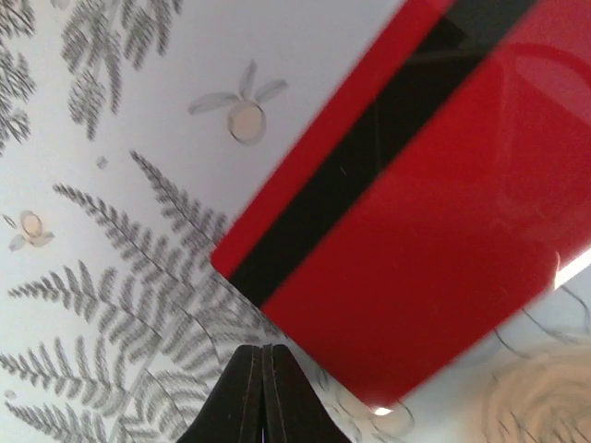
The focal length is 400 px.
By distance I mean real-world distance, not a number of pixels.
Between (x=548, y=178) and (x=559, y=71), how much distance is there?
17mm

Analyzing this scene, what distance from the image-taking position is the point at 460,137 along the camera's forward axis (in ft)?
0.238

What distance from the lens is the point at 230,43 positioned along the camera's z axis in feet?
0.263

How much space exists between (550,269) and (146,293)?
0.089 m

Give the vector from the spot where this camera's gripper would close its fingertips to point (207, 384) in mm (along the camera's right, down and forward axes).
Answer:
(-17, 8, 7)

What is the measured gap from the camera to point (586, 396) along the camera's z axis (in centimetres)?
7.9

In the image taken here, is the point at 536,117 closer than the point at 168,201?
Yes

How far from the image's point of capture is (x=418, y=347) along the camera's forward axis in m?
0.084

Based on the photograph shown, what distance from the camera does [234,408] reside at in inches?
2.44

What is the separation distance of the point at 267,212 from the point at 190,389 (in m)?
0.055

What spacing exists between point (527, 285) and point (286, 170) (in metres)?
0.050

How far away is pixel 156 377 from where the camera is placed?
0.107m

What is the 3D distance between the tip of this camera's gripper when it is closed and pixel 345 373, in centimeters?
1.8

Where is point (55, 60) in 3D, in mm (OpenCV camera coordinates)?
(-59, -40, 92)

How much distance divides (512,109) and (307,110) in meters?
0.036

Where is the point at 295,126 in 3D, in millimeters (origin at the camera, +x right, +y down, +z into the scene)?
(0, -19, 81)

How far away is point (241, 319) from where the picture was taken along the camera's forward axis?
9.5 cm

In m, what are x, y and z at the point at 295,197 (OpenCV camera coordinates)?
(0.000, -0.005, 0.083)

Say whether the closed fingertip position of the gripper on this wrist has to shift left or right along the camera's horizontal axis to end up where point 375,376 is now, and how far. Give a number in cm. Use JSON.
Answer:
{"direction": "right", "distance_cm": 2.4}

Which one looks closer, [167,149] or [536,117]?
[536,117]

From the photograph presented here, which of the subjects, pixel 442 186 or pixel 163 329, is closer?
pixel 442 186

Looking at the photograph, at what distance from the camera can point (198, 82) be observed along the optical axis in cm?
8.4

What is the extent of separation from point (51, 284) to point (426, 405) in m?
0.104

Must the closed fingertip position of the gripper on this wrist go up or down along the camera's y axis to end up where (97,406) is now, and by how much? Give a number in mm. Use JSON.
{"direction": "down", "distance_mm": 22}

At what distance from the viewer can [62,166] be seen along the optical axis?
9.9cm
